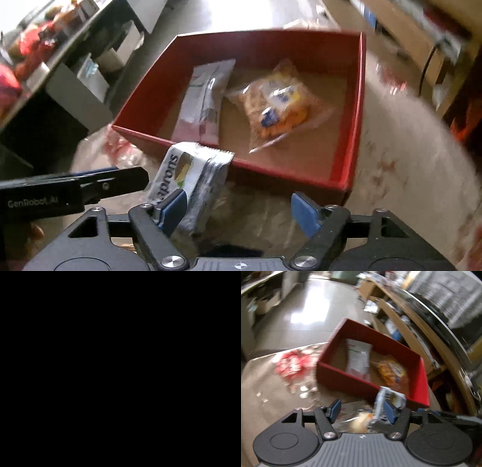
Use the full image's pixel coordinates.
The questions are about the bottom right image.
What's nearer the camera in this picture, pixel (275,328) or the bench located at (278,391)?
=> The bench located at (278,391) is closest.
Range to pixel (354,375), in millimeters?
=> Around 257 mm.
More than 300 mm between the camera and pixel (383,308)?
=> yes
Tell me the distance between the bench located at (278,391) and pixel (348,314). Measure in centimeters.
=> It's about 103.8 cm.
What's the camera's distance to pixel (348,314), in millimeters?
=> Roughly 997 mm from the viewpoint.
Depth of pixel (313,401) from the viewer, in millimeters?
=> 210 mm from the camera.
